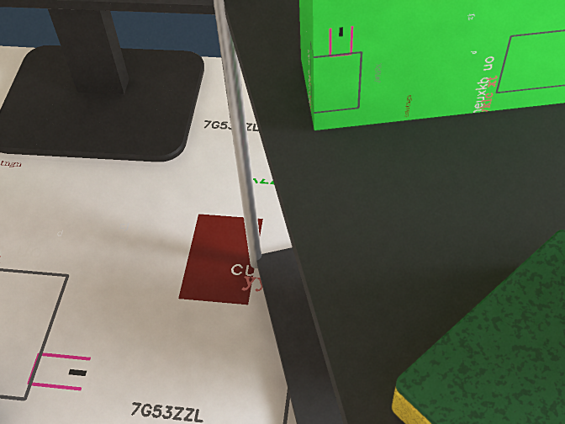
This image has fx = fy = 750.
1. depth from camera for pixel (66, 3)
Estimated at 748 mm.
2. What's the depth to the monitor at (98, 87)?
The monitor at (98, 87) sits about 851 mm away.
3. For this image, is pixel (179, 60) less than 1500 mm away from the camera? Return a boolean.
true
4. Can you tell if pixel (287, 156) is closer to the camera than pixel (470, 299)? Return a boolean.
false
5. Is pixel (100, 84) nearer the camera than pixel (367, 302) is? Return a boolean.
false
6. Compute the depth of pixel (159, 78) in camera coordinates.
869 mm.
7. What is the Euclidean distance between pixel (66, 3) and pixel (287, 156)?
It's about 455 mm.
